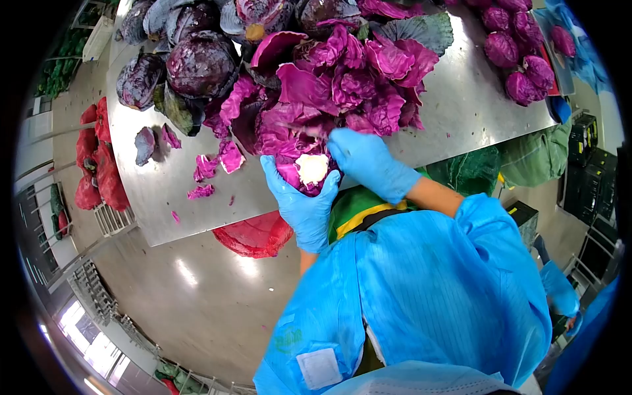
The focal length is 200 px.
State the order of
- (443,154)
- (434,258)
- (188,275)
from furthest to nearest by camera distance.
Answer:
(188,275)
(443,154)
(434,258)

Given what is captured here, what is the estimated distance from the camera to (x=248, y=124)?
1.224 ft

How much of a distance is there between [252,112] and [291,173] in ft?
0.557

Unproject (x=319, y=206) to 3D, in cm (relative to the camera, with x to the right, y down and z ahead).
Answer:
(-0.3, 2.0, 30.6)

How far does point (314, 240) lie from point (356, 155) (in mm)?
146

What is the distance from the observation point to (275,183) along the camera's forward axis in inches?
12.44

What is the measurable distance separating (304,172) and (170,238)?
1.736 ft

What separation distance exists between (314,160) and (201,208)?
13.97 inches

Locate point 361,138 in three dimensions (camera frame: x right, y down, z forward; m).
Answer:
(0.058, -0.080, 0.286)

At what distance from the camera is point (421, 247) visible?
0.197 m

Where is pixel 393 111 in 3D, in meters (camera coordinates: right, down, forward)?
(0.136, -0.154, 0.344)

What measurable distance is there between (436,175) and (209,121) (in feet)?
3.706

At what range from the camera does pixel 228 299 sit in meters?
1.608

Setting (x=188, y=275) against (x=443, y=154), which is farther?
(x=188, y=275)

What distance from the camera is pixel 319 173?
301 mm

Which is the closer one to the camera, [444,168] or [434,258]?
[434,258]

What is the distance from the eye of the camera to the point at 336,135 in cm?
29.5

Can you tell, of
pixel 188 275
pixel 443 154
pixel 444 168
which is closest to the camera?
pixel 443 154

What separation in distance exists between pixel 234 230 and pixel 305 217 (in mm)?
1250

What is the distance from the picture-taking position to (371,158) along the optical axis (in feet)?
0.932

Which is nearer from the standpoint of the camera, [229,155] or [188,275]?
[229,155]

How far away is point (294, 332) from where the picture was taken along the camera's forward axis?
19.6 cm

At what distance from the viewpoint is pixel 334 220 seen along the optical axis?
0.418 meters
